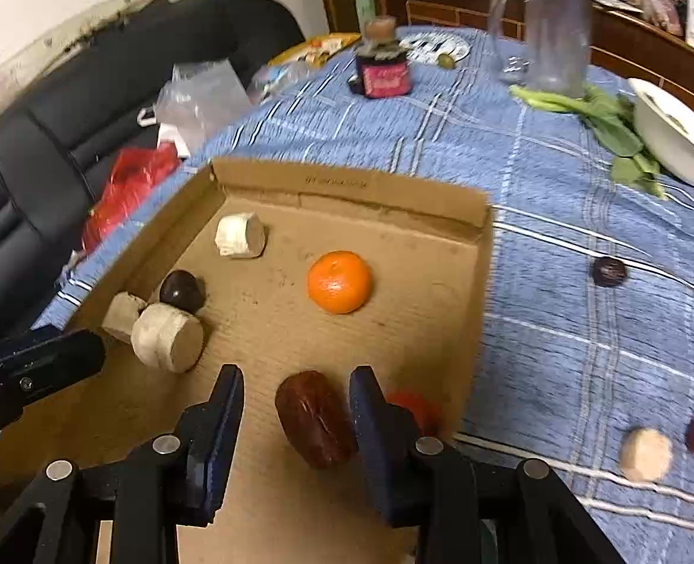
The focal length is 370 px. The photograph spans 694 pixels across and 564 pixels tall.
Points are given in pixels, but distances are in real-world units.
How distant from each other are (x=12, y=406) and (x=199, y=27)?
3.755 feet

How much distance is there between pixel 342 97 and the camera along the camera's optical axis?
0.348 m

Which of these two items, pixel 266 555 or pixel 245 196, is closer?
pixel 266 555

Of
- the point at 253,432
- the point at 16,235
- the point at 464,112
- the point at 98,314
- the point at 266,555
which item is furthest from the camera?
the point at 16,235

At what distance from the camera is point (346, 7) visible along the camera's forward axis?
3.738 feet

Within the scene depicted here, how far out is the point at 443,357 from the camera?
17.9 cm

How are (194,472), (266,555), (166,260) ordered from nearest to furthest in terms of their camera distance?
(194,472), (266,555), (166,260)

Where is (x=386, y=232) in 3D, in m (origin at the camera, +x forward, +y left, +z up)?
(0.234, -0.026, 0.031)

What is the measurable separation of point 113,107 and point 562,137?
3.287ft

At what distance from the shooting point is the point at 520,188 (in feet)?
0.811

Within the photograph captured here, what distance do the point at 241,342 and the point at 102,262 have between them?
148 mm

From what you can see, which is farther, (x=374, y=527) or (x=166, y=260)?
(x=166, y=260)

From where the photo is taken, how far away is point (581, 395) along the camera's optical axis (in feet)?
0.513

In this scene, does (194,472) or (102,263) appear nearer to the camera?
(194,472)

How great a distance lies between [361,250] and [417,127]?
0.148 metres

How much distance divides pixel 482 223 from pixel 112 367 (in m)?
0.241

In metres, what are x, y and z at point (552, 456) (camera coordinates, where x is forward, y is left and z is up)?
(0.141, -0.102, -0.082)

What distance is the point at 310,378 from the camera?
154mm

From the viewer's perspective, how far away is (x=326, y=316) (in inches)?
7.84

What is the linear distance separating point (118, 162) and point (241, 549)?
2.092 ft

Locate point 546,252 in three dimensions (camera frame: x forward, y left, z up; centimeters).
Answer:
(21.3, -13.2, 1.9)

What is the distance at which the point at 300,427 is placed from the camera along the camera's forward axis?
142mm

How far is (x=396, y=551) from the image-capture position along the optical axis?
0.124m
